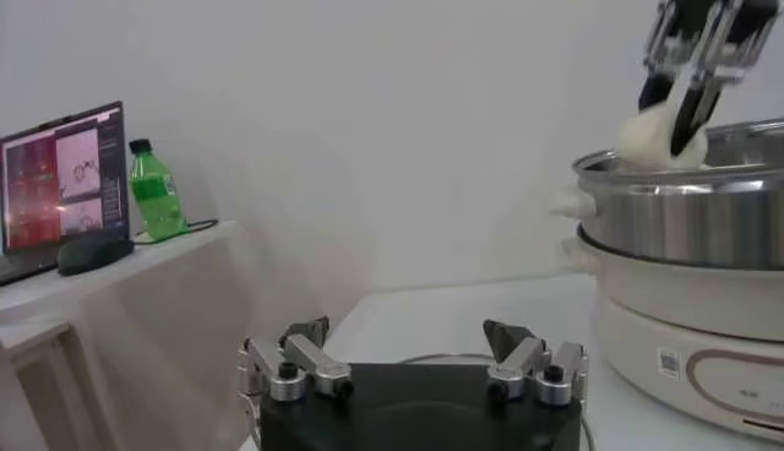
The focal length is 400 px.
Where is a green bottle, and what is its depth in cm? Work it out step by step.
Pixel: (157, 190)
Opposite edges: (133, 195), (173, 182)
Apparent size = √((173 - 133)² + (195 - 182)²) = 42 px
Actual size ≈ 6.7 cm
Depth = focal length × actual size / apparent size = 400 × 6.7 / 42 = 63.8 cm
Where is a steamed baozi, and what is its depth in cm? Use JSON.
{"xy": [649, 139], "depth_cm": 35.1}
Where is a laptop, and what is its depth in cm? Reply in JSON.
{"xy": [61, 170], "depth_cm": 80.1}
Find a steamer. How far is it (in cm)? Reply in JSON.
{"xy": [686, 221], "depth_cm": 30.0}
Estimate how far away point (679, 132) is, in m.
0.344
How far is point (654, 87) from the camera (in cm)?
36.9
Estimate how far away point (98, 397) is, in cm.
123.6
